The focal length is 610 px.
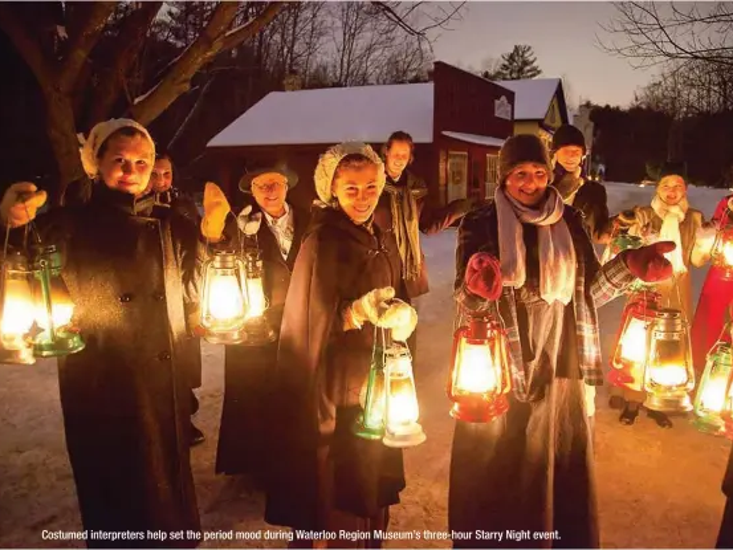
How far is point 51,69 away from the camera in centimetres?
743

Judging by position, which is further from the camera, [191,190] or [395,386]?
[191,190]

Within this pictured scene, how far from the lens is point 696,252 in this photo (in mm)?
5031

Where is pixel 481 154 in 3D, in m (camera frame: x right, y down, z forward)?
(4.92, -5.15, 25.80)

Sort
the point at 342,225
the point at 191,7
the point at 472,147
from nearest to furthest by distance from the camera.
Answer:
1. the point at 342,225
2. the point at 191,7
3. the point at 472,147

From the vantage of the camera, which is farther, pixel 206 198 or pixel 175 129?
pixel 175 129

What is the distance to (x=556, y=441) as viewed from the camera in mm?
3222

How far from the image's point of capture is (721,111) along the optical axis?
1054 centimetres

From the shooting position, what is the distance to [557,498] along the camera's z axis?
129 inches

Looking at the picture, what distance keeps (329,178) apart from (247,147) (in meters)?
20.3

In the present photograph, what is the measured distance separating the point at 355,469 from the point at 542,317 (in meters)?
1.28

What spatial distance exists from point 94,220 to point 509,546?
2785 millimetres

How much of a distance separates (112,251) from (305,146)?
19.2 meters

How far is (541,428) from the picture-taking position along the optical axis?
125 inches

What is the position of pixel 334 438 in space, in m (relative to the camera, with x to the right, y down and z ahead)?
(-0.17, 0.87, 3.25)

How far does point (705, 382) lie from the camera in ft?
9.30

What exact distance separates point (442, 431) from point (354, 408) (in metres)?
2.42

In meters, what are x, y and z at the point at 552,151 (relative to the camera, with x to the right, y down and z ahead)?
(1.44, -0.96, 4.68)

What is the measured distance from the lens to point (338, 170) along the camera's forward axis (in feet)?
10.7

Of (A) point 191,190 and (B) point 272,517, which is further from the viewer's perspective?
(A) point 191,190

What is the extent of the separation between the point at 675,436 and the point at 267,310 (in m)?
3.79

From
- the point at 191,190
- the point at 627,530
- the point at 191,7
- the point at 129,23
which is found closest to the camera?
the point at 627,530

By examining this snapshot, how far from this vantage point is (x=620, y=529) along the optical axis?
393cm
